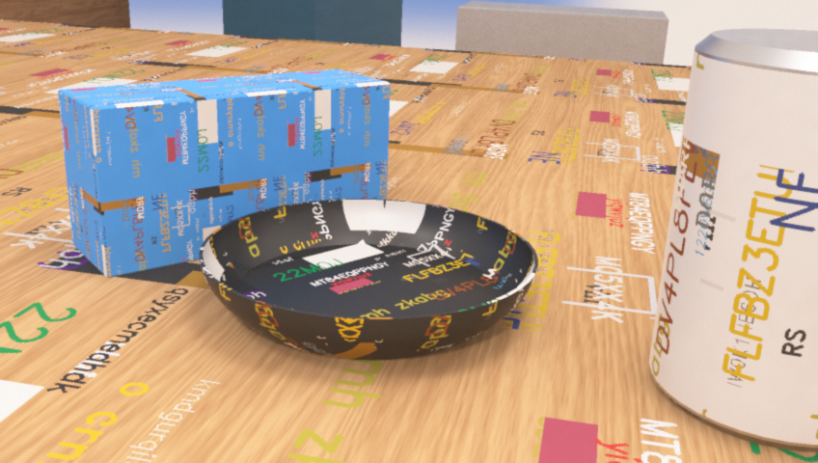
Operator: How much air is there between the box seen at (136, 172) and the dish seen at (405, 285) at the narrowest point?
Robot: 1.3 cm
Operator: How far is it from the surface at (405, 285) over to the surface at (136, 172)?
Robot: 11.4 cm
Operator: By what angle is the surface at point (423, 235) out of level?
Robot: 51 deg
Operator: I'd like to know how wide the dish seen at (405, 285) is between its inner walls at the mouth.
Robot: 12.1 cm
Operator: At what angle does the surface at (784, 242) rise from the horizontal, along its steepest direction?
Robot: 90 deg
